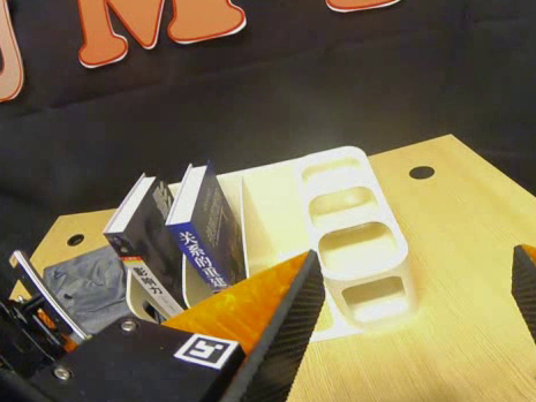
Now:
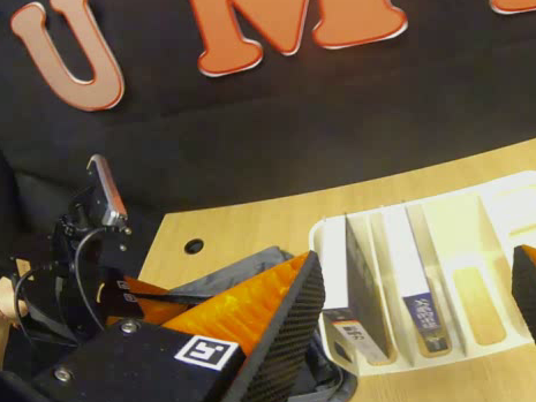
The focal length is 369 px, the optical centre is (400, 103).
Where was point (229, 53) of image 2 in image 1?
[102, 47]
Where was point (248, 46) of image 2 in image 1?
[117, 40]
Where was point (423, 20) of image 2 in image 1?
[267, 17]
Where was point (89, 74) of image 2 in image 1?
[0, 65]
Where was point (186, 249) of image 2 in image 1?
[68, 243]
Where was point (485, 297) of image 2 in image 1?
hidden
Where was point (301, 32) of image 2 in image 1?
[158, 28]
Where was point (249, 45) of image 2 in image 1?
[118, 39]
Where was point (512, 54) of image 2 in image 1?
[352, 51]
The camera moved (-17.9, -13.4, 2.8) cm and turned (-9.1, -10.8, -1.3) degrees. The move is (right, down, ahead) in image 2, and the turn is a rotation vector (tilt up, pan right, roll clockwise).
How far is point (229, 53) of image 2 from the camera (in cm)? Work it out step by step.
In image 1: (102, 47)
Lens distortion: too large to triangulate
Depth by eye ≈ 61.8 cm
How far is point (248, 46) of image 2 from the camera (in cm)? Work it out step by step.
In image 1: (117, 40)
Lens distortion: too large to triangulate
Depth by eye ≈ 61.7 cm
